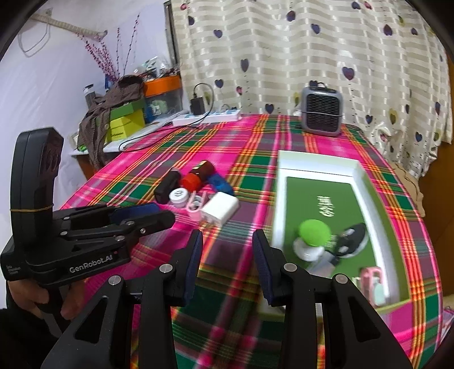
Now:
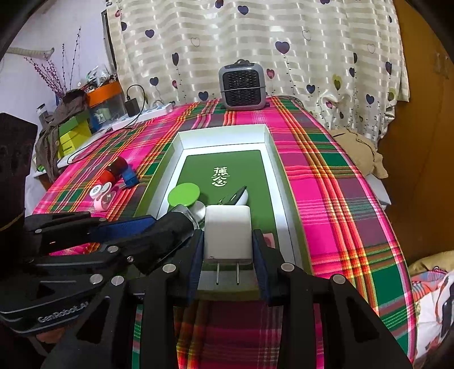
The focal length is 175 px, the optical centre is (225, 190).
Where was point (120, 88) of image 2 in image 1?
[180, 83]
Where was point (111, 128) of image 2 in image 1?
[170, 123]
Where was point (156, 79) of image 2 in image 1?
[221, 81]
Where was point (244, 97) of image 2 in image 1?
[323, 122]
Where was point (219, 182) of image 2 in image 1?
[327, 212]
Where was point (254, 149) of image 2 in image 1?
[345, 182]
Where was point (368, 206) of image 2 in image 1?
[425, 247]
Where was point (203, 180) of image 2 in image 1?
[310, 207]
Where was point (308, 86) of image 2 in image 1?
[367, 116]
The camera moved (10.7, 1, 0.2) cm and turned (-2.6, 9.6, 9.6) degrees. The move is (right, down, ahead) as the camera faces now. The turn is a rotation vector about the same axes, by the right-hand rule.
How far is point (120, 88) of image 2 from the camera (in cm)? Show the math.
Same point in image 1: (180, 83)
Lens distortion: too large to triangulate
Depth ≈ 70.1 cm
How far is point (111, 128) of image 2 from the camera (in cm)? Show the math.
Same point in image 1: (170, 123)
Lens distortion: too large to triangulate
Depth ≈ 61.2 cm
